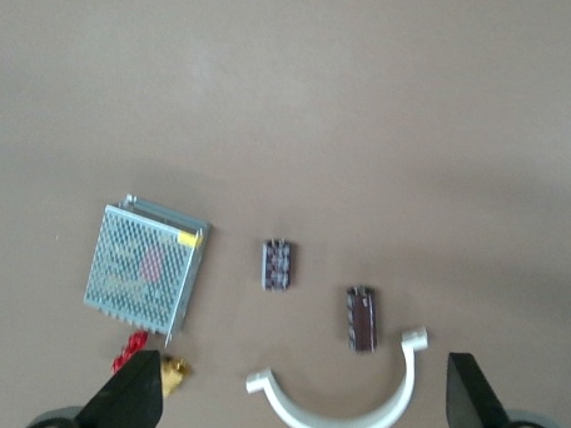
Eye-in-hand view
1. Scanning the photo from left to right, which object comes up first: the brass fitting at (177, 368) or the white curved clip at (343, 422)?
The brass fitting.
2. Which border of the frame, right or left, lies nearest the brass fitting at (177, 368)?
Left.
